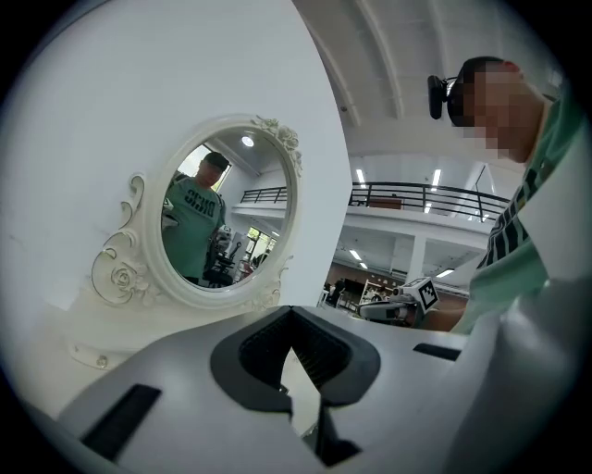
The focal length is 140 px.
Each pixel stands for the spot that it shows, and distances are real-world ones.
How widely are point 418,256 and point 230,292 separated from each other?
9.491ft

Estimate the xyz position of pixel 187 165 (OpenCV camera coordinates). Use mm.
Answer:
(-273, -183, 279)

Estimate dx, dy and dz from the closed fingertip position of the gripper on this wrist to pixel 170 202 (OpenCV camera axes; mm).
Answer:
(-319, -141, 166)

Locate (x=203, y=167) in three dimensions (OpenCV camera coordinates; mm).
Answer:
(-259, -200, 332)

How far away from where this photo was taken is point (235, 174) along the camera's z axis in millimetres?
422

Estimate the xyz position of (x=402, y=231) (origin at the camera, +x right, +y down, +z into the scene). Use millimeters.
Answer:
(2143, -107, 2383)

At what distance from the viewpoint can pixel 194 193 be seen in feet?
1.09

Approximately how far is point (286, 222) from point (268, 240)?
0.11 metres

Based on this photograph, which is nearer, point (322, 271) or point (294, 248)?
point (294, 248)

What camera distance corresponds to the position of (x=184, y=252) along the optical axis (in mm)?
332

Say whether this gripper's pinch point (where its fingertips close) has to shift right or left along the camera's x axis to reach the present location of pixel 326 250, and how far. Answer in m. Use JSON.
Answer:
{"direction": "right", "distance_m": 0.226}

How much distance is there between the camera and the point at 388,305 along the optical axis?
0.24 meters

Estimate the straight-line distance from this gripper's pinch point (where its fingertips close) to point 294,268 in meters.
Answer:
0.60

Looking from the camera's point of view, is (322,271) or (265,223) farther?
(322,271)

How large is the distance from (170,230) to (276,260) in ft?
1.26

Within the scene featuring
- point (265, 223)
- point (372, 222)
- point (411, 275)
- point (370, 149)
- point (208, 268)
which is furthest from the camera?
point (370, 149)

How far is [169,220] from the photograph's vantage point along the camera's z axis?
0.939 ft

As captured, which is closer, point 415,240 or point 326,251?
point 326,251

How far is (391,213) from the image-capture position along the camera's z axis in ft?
8.55

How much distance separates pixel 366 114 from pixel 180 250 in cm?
526.8

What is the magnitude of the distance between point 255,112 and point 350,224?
307.5cm

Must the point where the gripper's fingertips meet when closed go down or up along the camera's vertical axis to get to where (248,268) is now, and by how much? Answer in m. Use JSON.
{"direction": "down", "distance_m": 0.062}

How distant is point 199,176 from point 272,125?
0.30 metres

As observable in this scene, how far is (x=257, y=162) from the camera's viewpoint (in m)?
0.47

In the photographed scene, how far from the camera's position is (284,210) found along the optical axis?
611 mm

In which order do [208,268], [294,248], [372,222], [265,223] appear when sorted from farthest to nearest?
[372,222]
[294,248]
[265,223]
[208,268]

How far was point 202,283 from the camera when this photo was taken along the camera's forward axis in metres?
0.37
